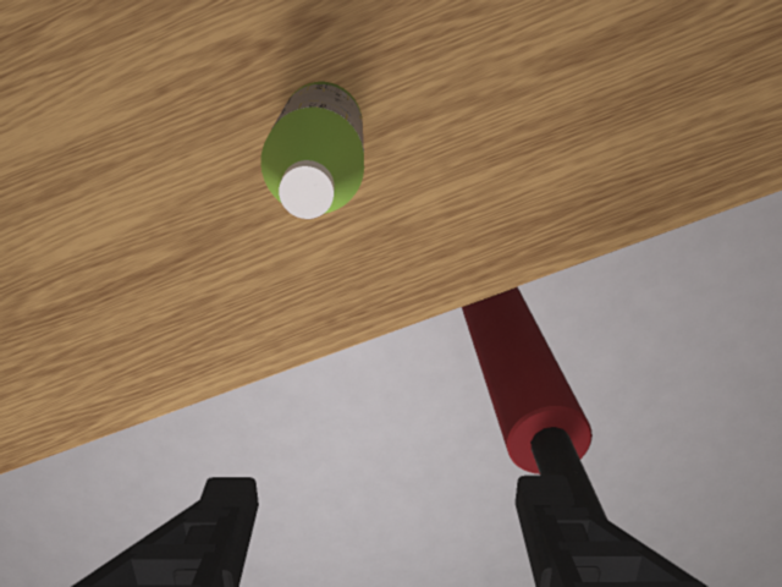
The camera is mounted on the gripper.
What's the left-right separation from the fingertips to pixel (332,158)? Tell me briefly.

Estimate: 3.1 centimetres left.

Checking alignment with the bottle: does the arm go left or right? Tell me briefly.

It's left for the bottle.

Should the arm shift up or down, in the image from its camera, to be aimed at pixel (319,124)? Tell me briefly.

Up in the wrist-cam view.

